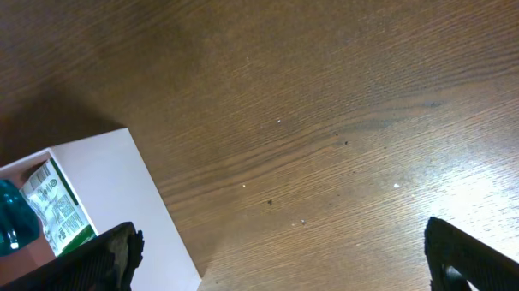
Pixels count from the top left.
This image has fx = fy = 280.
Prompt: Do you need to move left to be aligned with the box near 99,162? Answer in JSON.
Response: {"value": true}

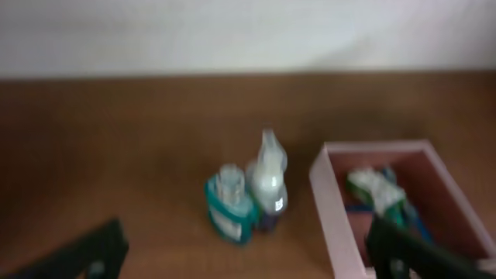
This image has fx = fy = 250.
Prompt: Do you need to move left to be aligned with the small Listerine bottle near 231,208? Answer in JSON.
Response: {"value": true}

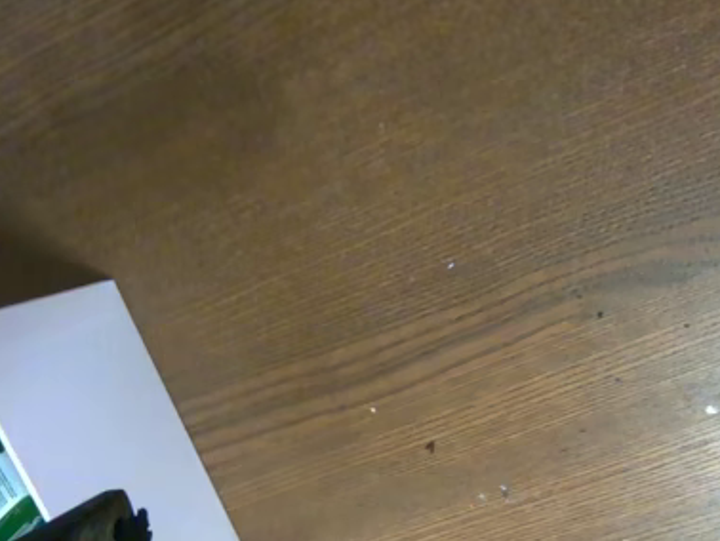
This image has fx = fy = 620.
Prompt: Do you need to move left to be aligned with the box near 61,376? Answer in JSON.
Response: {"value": true}

